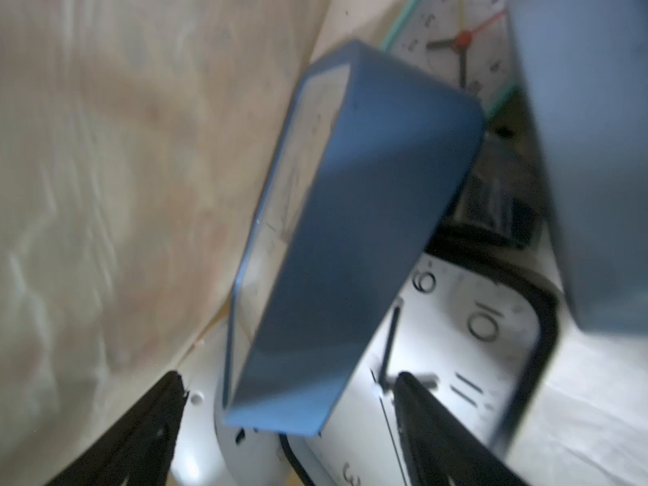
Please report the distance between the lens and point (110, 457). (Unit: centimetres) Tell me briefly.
Approximately 5.6 centimetres.

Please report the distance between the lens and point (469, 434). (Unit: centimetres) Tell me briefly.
Approximately 7.2 centimetres.

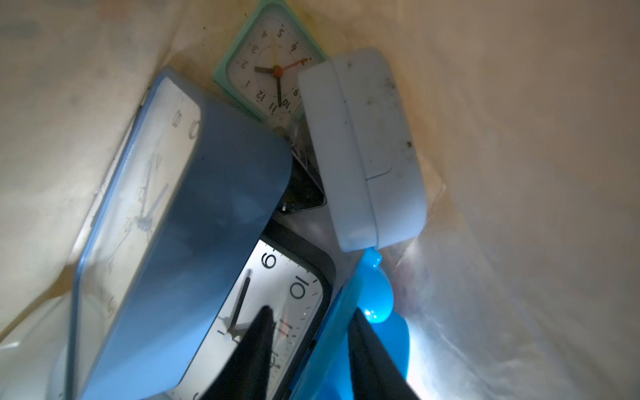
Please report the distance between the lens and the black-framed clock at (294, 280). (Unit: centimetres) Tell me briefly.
Approximately 15.9 centimetres.

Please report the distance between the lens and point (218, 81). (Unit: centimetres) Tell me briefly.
Approximately 17.6 centimetres.

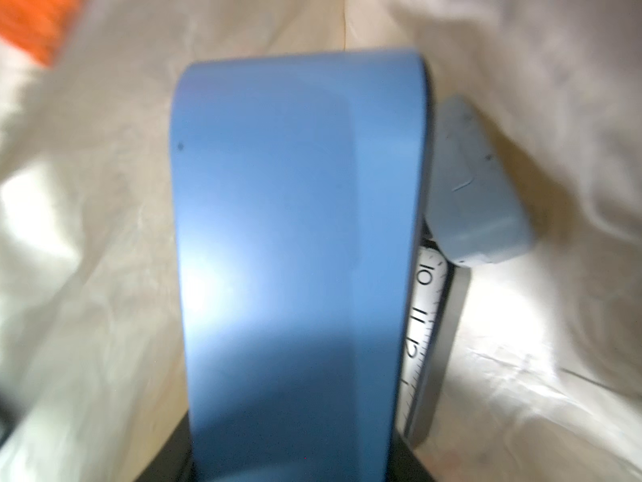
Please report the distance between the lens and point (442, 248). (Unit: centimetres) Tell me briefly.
Approximately 15.0 centimetres.

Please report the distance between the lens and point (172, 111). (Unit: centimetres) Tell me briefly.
Approximately 5.1 centimetres.

